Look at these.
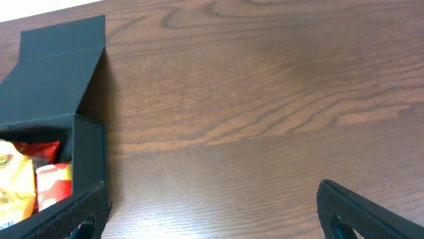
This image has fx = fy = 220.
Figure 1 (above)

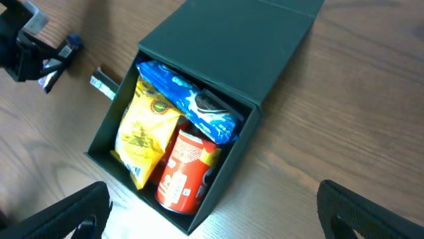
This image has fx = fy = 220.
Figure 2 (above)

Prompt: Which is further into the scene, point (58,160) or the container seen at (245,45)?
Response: Farther: point (58,160)

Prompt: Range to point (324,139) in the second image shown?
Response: 29.9 centimeters from the camera.

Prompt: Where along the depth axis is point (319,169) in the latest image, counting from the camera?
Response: Estimated at 29.6 centimeters.

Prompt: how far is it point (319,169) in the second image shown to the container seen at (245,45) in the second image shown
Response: My estimate is 19.9 centimeters.

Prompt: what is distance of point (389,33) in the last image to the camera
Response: About 29.0 centimeters from the camera.

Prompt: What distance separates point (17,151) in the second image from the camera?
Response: 48.2 centimeters or so.

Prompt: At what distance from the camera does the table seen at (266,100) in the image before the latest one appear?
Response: The depth is 38.2 centimeters.

